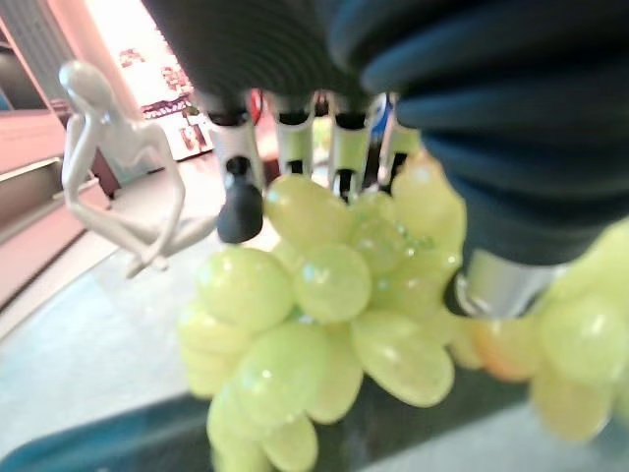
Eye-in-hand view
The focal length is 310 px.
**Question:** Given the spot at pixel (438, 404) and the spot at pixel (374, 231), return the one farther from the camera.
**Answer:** spot at pixel (438, 404)

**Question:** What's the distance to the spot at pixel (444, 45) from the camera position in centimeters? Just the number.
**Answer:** 4.8

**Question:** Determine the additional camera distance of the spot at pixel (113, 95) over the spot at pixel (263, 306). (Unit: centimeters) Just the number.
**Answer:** 20.4

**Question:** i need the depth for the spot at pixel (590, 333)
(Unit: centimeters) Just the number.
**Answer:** 10.0

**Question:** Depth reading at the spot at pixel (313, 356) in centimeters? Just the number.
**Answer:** 10.9

